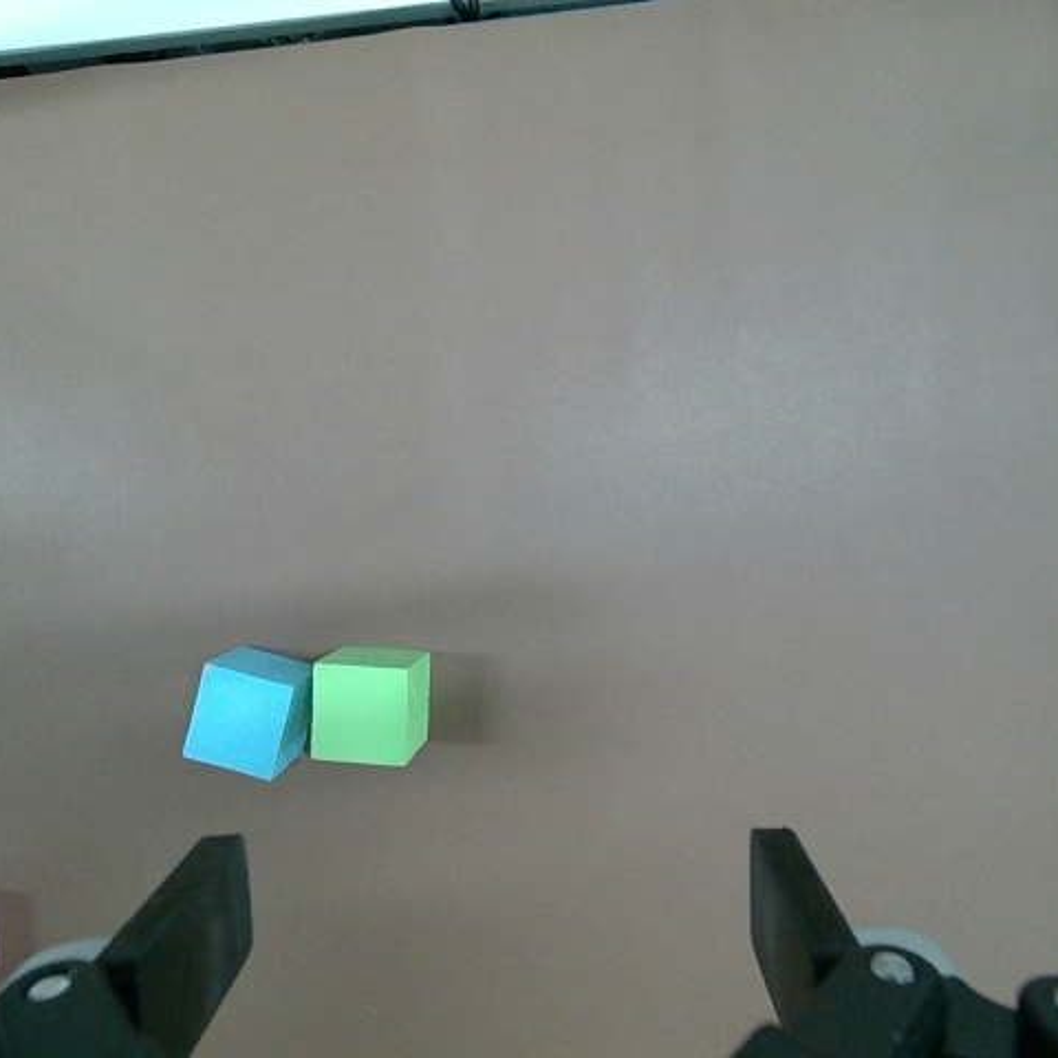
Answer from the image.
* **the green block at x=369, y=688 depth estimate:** 20.4 in
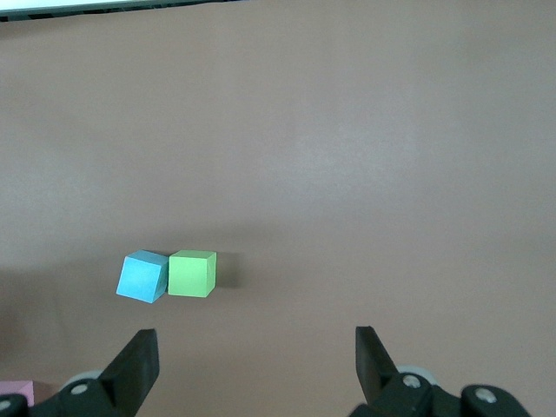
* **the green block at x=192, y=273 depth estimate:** 20.2 in
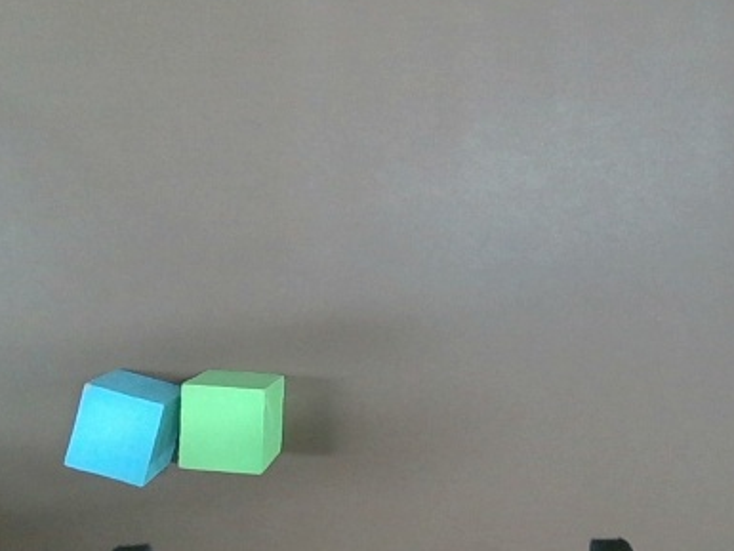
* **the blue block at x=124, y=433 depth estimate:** 20.3 in
